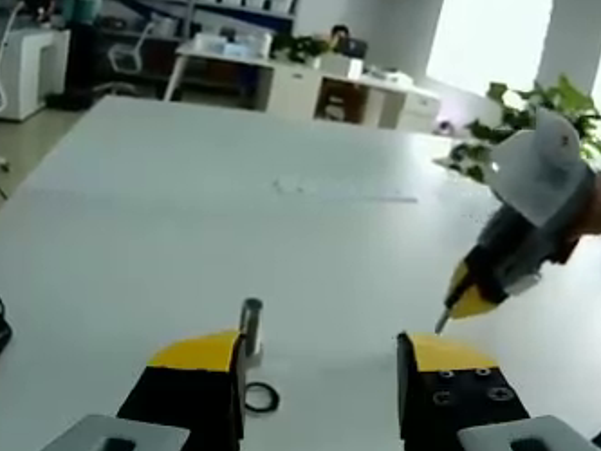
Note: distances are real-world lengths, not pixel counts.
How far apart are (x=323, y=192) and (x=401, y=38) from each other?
16.273 feet

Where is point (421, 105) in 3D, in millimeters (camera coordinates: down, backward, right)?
(-1139, -3431, 1174)

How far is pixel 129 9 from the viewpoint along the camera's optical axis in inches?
169.74

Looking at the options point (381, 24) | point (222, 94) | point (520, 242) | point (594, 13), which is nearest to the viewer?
point (520, 242)

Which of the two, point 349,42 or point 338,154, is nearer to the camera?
point 338,154

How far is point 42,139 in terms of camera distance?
2450 mm

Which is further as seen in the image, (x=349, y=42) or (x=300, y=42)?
(x=349, y=42)

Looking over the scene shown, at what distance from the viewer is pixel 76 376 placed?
0.263 m

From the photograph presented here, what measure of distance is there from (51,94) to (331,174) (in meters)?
3.567

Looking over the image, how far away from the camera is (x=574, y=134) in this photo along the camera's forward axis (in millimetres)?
204

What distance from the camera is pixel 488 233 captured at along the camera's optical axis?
1.053ft

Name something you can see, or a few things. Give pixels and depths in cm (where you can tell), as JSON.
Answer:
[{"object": "washer", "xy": [260, 397], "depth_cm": 29.9}, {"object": "stud", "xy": [251, 325]}]

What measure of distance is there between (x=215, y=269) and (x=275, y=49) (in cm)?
338.1

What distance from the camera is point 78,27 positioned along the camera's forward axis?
3058 millimetres

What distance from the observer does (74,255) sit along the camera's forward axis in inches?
15.57

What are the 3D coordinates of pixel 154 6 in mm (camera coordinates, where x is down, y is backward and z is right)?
(-2940, -4361, -2078)

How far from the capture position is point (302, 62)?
11.101 ft

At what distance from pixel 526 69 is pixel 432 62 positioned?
5.061 feet
